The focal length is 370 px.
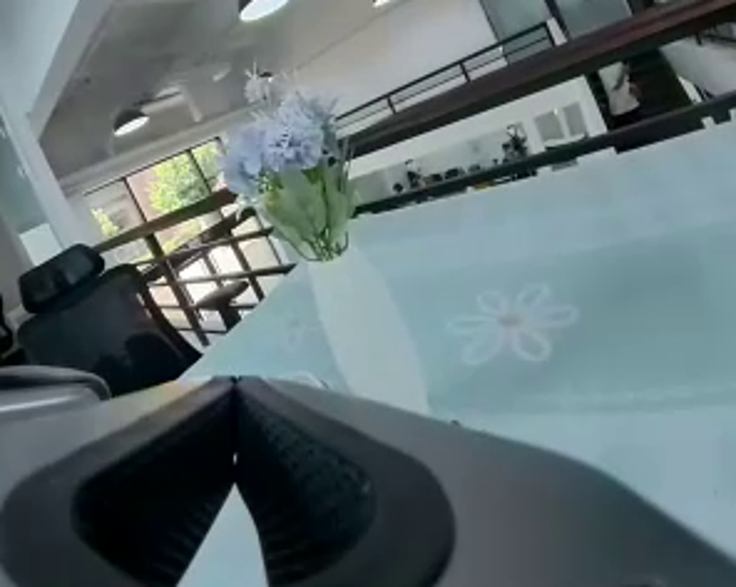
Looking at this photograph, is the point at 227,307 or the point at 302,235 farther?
the point at 227,307

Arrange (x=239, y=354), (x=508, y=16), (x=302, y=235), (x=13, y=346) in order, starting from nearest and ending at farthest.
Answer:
1. (x=302, y=235)
2. (x=239, y=354)
3. (x=13, y=346)
4. (x=508, y=16)

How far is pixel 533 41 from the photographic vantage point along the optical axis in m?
4.70

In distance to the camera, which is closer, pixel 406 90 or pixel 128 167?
pixel 128 167

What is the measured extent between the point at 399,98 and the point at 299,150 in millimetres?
6130

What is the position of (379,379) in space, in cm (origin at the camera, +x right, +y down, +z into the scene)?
(1.2, 8.0, 37.4)

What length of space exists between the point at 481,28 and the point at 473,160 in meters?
1.92

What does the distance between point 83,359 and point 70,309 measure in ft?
0.63

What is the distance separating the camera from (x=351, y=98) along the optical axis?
5832 mm

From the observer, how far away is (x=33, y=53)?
1.36 meters

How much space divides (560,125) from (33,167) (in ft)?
19.57

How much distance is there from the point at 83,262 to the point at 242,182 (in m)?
1.34

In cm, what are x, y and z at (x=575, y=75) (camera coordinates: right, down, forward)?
(51.1, -45.3, 78.0)

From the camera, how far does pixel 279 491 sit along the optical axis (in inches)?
3.70

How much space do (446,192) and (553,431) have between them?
0.84 m

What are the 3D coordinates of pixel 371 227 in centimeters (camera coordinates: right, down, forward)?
(1.3, -17.1, 101.0)

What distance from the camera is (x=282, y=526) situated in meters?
0.10

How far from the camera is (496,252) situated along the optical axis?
26.15 inches

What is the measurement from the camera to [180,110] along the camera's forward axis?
455.6 centimetres

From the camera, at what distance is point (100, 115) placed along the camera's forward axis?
3.72 m

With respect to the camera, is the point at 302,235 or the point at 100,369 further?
the point at 100,369

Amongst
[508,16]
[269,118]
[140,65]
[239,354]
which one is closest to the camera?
[269,118]

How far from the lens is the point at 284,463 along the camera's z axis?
0.298 feet
